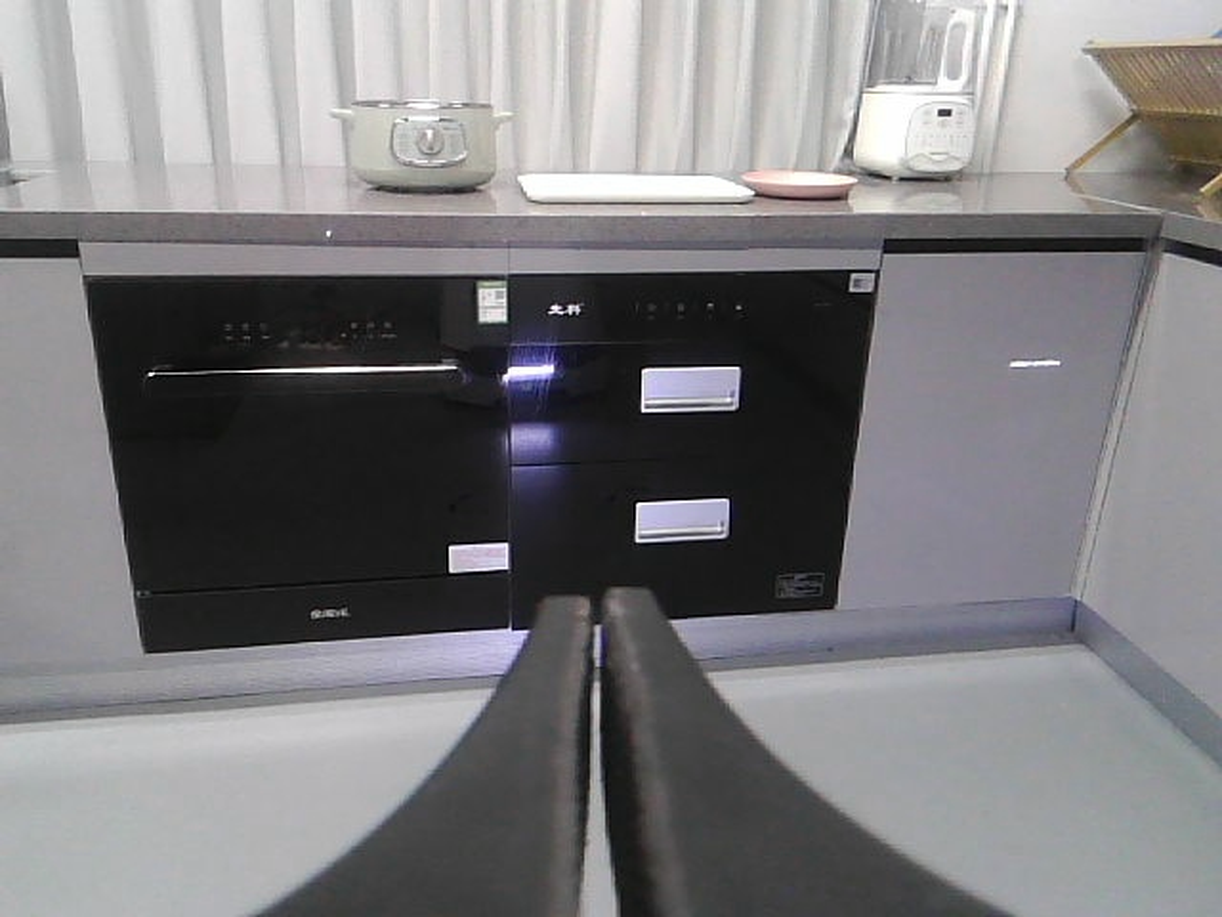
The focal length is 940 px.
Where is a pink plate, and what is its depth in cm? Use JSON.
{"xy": [778, 182], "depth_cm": 163.9}
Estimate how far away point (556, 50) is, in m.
1.888
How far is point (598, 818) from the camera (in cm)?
10.9
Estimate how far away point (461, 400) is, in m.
1.468
